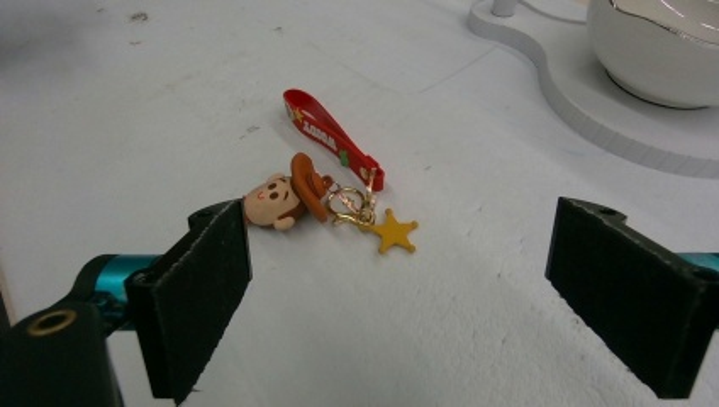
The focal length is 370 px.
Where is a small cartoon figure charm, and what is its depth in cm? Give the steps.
Position in the image: (289, 195)
Opposite edges: (263, 226), (326, 175)
Apparent span = sqrt((326 - 263)**2 + (226 - 175)**2) = 81 px
True span ~ 4.4 cm
Depth = focal length * true span / apparent span = 370 * 4.4 / 81 = 20.1 cm
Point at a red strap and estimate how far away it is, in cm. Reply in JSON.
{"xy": [312, 121], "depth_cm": 24.0}
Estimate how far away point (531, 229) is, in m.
0.202
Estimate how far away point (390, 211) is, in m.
0.210
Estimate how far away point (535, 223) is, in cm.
20.5
